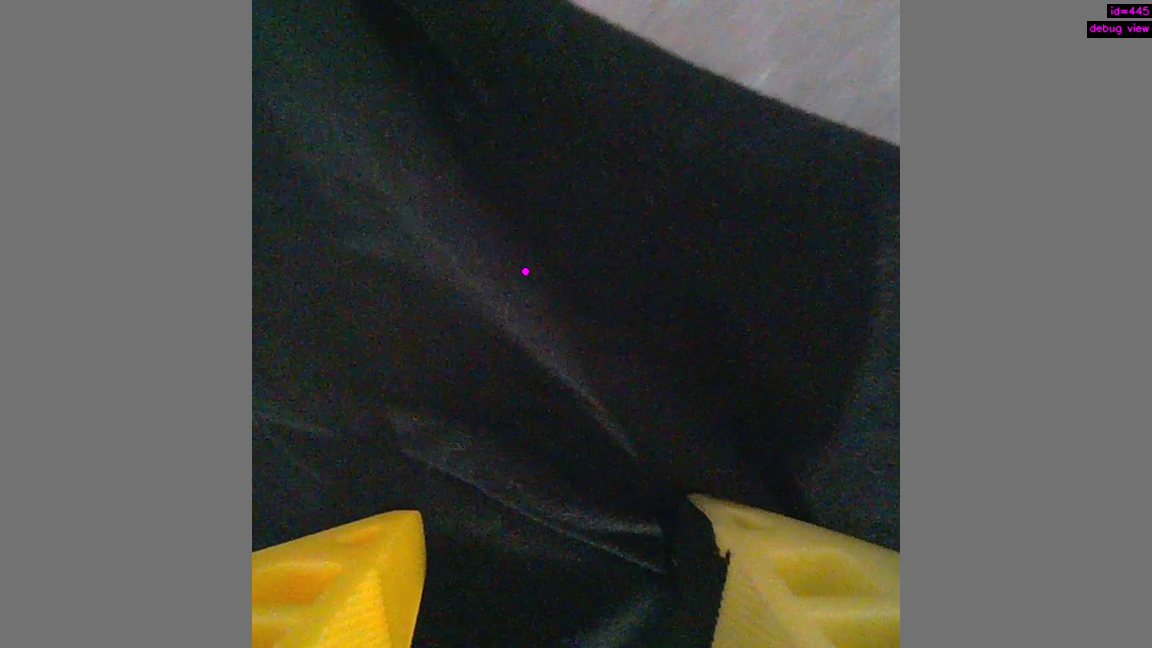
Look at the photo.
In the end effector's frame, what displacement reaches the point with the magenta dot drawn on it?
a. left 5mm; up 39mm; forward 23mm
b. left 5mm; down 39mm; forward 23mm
a
